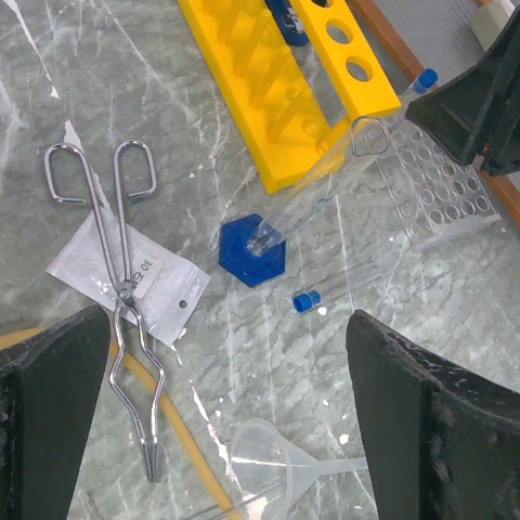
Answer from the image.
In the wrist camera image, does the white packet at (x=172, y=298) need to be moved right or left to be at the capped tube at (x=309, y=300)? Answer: right
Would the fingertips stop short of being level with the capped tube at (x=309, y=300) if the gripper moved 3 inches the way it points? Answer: yes
